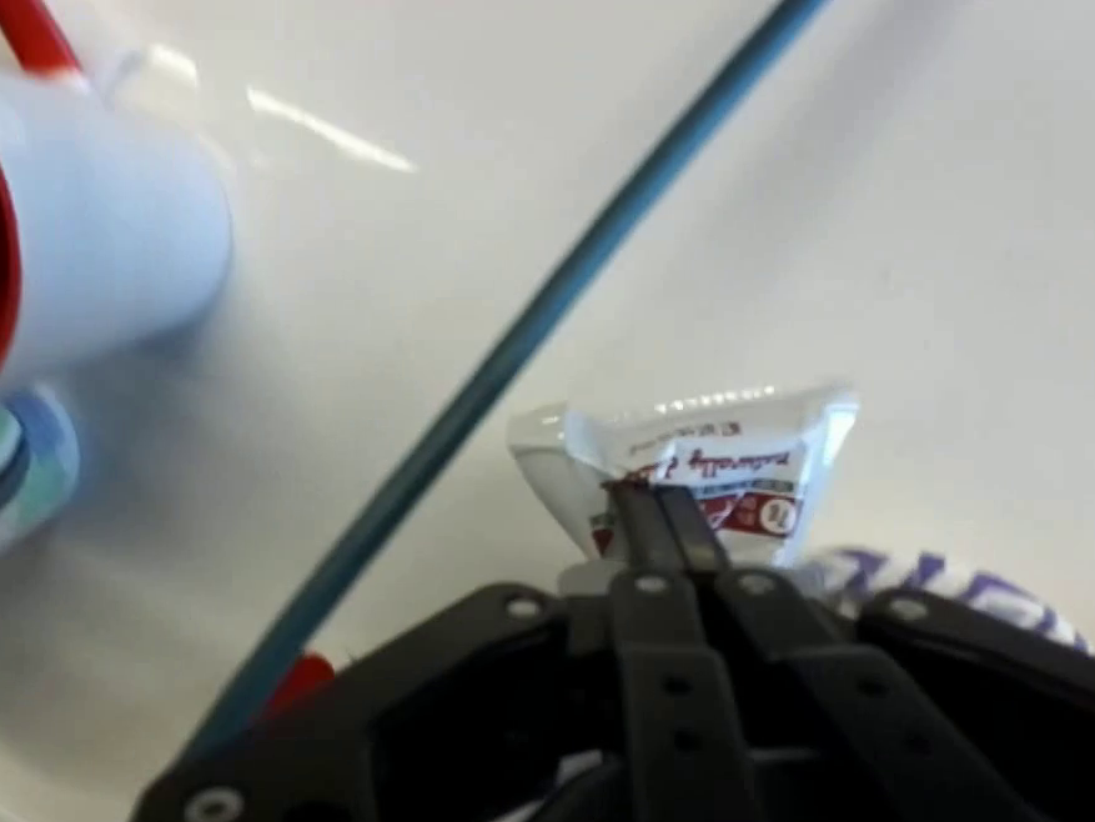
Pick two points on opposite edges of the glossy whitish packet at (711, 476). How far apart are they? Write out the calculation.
Physical span ≈ 6.0 cm
Opposite edges: (528, 481), (826, 474)
Apparent span = sqrt((826 - 528)^2 + (481 - 474)^2) = 298 px
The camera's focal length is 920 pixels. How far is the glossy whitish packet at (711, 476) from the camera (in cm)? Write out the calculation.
Distance from the camera = focal length * physical span / apparent span = 920 * 6.0 / 298 = 18.5 cm
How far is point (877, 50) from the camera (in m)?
0.246
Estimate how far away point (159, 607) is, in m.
0.347
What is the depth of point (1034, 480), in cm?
26.7
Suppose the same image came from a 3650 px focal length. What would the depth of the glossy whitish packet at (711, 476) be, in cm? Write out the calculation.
Distance from the camera = focal length * physical span / apparent span = 3650 * 6.0 / 298 = 73.5 cm
